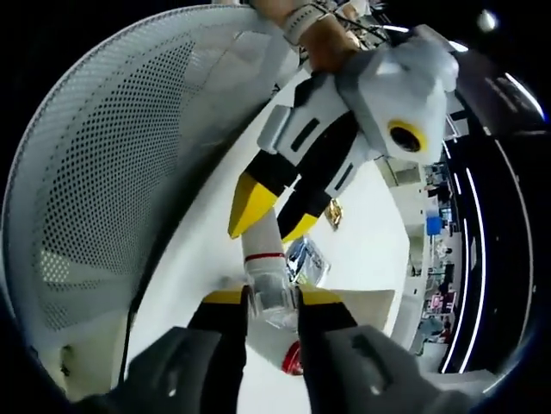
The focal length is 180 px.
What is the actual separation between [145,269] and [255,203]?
0.17 metres

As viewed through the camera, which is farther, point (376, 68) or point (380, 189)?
point (380, 189)

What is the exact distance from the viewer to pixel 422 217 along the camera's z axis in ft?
6.33

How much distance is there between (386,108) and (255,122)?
24.7cm

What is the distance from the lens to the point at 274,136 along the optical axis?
101mm

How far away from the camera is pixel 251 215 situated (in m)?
0.12

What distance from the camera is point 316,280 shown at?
0.32m

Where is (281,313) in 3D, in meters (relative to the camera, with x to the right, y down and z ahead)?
(0.006, 0.069, 0.103)

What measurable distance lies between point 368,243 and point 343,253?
151 millimetres

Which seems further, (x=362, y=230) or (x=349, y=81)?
(x=362, y=230)

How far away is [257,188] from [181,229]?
13.6cm

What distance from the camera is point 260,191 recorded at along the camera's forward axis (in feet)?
0.37

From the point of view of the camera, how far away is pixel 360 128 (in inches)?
4.77

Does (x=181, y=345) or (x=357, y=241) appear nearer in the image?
(x=181, y=345)

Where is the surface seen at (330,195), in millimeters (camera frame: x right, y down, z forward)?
(47, -9, 146)

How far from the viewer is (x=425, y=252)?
182.0cm

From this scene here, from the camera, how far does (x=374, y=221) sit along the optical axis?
0.53 meters

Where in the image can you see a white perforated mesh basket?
(111, 147)
